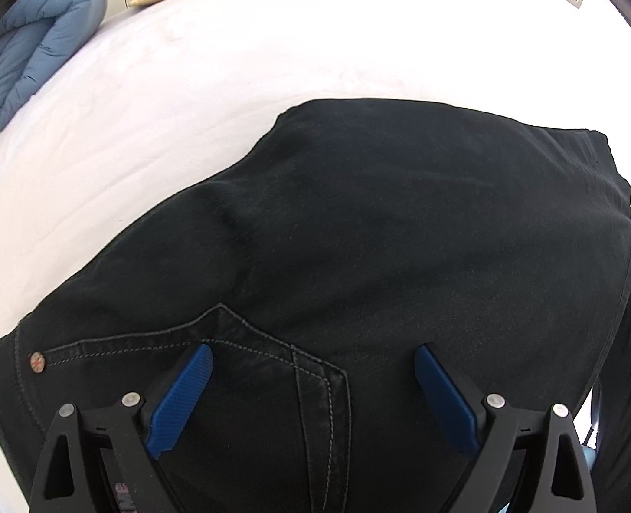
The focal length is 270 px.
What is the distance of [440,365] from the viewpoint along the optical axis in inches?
3.57

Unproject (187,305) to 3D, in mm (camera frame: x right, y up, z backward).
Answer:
(-65, -25, -122)

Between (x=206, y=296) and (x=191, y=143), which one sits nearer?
(x=206, y=296)

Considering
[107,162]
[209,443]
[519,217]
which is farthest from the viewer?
[107,162]

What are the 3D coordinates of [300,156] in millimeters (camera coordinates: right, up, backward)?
(-8, 58, -147)

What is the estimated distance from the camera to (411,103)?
0.171 metres

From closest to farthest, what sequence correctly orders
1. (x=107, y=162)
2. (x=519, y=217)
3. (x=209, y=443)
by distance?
(x=209, y=443), (x=519, y=217), (x=107, y=162)

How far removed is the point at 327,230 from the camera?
13.0cm

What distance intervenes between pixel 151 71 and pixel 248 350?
0.406m

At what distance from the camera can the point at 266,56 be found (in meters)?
0.264

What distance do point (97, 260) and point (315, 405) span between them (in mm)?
160

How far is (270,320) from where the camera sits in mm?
121

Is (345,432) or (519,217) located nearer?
(345,432)

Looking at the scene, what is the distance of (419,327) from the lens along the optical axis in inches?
4.56

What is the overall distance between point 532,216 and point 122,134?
392mm

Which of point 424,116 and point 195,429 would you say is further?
point 424,116

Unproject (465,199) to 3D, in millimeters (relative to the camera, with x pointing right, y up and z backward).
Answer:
(92, 36, -141)

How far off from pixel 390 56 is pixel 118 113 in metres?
0.365

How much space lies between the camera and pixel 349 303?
12.1 centimetres

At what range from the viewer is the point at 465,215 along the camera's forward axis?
5.37 inches

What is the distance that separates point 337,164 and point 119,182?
0.204 metres

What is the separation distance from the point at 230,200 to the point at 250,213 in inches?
0.66

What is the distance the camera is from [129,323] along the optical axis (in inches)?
4.58
